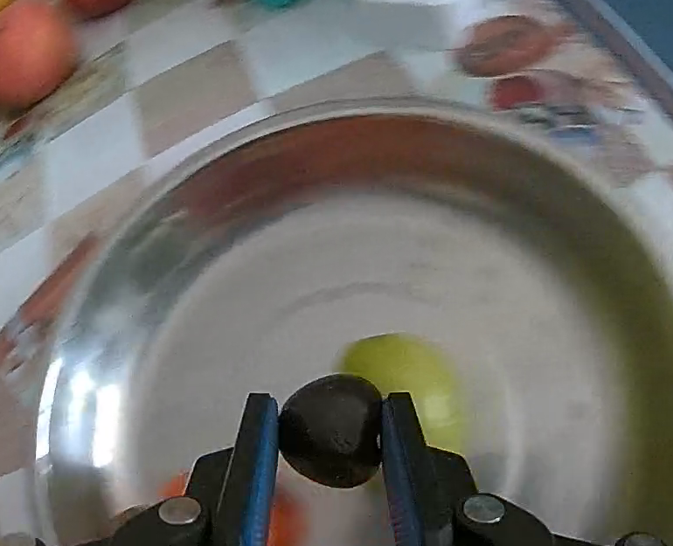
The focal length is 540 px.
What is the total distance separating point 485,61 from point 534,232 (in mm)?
96

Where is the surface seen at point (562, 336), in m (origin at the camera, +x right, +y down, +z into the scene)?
(0.076, 0.021, 0.167)

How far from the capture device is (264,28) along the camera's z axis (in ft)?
0.889

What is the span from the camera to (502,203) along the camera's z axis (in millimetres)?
182

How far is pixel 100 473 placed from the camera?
18.2 centimetres

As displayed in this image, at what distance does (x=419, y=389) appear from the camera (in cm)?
14.3

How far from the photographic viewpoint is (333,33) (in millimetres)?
256

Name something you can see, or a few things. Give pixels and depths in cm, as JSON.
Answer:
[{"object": "green fruit", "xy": [412, 370], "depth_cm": 14.6}, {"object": "steel bowl", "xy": [658, 283], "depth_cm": 13.9}, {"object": "small dark fruit", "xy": [332, 444], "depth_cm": 11.5}]

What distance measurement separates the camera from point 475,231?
18.9cm

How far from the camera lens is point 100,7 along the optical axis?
0.315 meters

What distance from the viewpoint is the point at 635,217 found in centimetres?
14.5

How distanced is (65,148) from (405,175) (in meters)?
0.201

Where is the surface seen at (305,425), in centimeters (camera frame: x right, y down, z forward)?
(-0.7, 3.4, 11.8)

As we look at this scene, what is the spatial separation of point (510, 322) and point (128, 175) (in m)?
0.191

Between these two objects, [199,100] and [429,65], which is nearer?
[429,65]

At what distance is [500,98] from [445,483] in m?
0.176

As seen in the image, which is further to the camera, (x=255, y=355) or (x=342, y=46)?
(x=342, y=46)

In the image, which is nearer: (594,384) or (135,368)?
(594,384)
